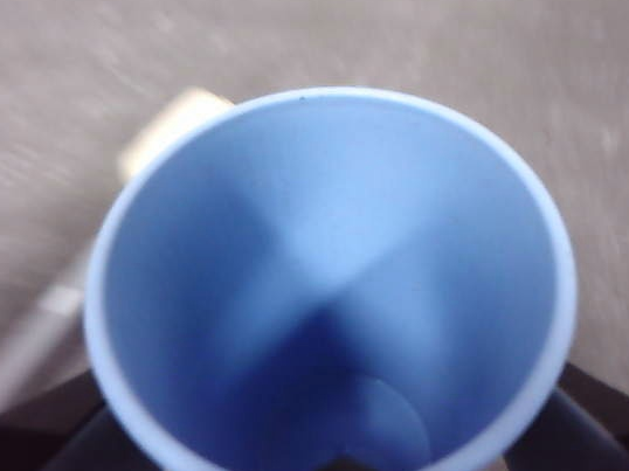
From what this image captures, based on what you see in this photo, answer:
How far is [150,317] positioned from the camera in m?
0.094

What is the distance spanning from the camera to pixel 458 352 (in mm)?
119

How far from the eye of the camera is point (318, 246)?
0.130m

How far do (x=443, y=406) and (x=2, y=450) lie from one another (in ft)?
0.318

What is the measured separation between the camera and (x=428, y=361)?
0.447 ft

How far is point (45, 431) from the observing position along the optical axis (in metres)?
0.070

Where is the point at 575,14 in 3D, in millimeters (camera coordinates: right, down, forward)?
(229, -194, 452)

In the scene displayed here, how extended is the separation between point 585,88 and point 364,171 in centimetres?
34.3

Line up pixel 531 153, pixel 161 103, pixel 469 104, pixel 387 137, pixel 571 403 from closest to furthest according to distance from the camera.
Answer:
pixel 571 403, pixel 387 137, pixel 531 153, pixel 469 104, pixel 161 103

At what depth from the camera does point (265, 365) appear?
14.3 centimetres

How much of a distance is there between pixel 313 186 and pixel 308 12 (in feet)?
1.419

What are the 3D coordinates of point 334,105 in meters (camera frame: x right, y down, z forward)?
(0.004, -0.026, 0.105)

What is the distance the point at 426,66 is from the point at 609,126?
0.145 meters

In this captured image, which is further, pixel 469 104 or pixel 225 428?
pixel 469 104

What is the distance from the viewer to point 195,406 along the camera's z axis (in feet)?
0.350

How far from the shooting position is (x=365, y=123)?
0.347 ft

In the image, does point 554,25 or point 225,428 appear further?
point 554,25
